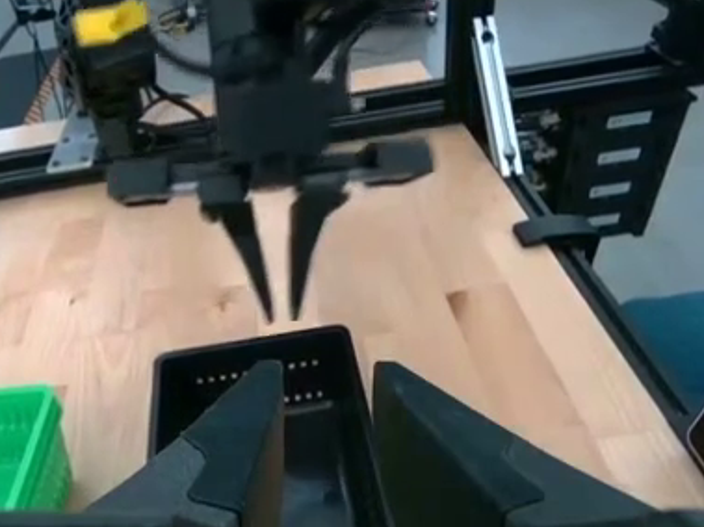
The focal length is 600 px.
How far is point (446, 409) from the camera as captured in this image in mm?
85

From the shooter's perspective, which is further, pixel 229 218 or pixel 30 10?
pixel 30 10

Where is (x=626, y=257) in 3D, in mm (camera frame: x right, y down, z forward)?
(725, -14, 1722)

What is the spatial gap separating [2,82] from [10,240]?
3.26 metres

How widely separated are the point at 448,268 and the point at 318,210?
6.74 inches

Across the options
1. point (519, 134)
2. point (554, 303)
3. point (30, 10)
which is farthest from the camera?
point (30, 10)

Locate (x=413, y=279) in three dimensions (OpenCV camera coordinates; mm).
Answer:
(45, 13, 472)

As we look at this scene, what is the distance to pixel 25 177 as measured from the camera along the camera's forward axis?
24.01 inches

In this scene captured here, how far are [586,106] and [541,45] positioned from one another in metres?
2.34

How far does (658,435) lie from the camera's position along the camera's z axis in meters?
0.35

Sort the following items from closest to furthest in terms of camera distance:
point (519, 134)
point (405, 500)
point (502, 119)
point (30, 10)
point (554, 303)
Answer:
point (405, 500) → point (554, 303) → point (502, 119) → point (519, 134) → point (30, 10)

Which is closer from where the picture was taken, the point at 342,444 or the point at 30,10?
the point at 342,444

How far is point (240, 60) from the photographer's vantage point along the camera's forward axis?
0.30 meters

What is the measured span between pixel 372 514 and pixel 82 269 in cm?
34.2

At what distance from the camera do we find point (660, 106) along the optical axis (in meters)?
0.68

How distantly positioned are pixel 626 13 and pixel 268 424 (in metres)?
3.38

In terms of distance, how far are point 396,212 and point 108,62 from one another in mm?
304

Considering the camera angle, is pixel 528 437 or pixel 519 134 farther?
pixel 519 134

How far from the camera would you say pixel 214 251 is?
0.52 metres

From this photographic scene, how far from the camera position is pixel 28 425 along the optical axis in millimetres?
328

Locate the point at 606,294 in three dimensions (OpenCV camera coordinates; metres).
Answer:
(0.174, 0.022, 0.444)

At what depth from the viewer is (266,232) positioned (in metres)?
0.53

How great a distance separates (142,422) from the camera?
0.38m
